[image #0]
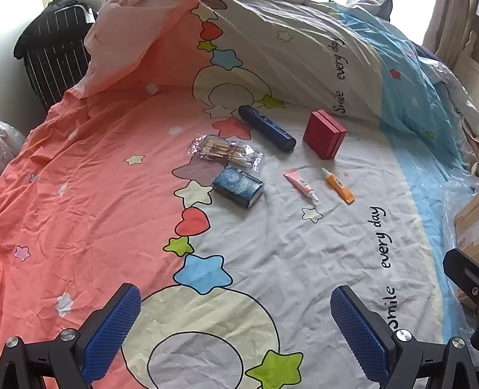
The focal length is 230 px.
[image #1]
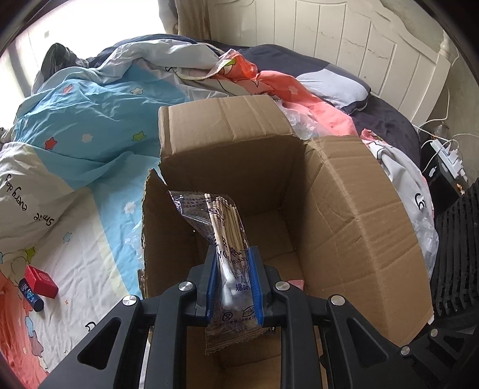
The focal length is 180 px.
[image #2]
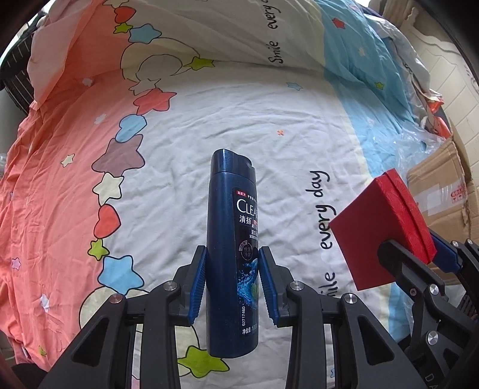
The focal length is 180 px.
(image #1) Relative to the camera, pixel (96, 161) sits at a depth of 333 millimetres.
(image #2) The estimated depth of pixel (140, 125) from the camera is 257 millimetres.
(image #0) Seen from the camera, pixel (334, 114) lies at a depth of 534 millimetres.
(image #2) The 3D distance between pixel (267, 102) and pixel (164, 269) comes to 309 millimetres.
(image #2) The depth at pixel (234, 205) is 110 millimetres.
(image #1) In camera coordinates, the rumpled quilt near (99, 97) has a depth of 281 millimetres.
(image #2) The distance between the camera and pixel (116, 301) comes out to 62 millimetres.
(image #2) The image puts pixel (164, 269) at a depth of 197 millimetres.
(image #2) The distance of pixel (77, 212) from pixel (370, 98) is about 694 millimetres.
